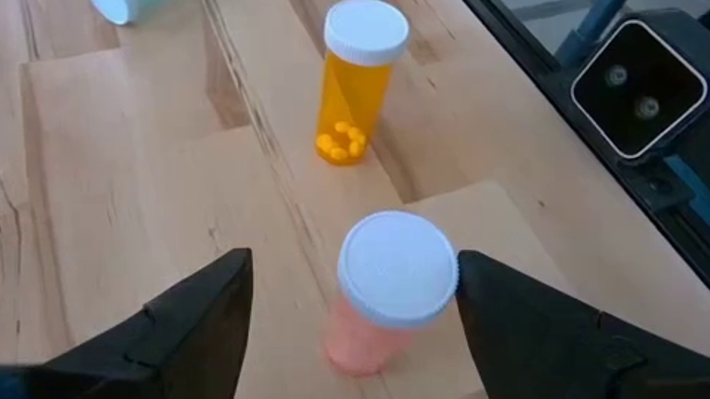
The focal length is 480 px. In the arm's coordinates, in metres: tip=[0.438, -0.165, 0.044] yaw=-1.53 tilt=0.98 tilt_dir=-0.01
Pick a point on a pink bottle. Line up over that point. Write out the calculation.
Pink bottle: pixel (394, 294)
Spot straight below the gripper: (364, 273)
Error right in the picture ≈ 0.006 m
Error up in the picture ≈ -0.006 m
Picture right, in the arm's axes = (cos(yaw), sin(yaw)) = (cos(-1.53), sin(-1.53)) = (0.041, -0.999)
Picture up, in the arm's axes = (-sin(yaw), cos(yaw)) = (0.999, 0.041)
Move = error right · picture right + error up · picture up = 0.006 · (0.041, -0.999) + (-0.006) · (0.999, 0.041) = (-0.006, -0.006) m
Goal = tip + move = (0.438, -0.165) + (-0.006, -0.006) = (0.432, -0.171) m
Distance to move = √((-0.006)² + (-0.006)²) = 0.008 m
Lined up to begin with (within 0.02 m)? 0.008 < 0.02, so yes
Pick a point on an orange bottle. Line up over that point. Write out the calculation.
Orange bottle: pixel (354, 84)
Spot straight below the gripper: (364, 273)
Error right in the picture ≈ 0.002 m
Error up in the picture ≈ 0.075 m
Picture right, in the arm's axes = (cos(yaw), sin(yaw)) = (cos(-1.53), sin(-1.53)) = (0.041, -0.999)
Picture up, in the arm's axes = (-sin(yaw), cos(yaw)) = (0.999, 0.041)
Move = error right · picture right + error up · picture up = 0.002 · (0.041, -0.999) + 0.075 · (0.999, 0.041) = (0.075, 0.001) m
Goal = tip + move = (0.438, -0.165) + (0.075, 0.001) = (0.513, -0.164) m
Distance to move = √(0.075² + 0.001²) = 0.075 m
Lined up to begin with (within 0.02 m)? 0.075 ≥ 0.02, so no
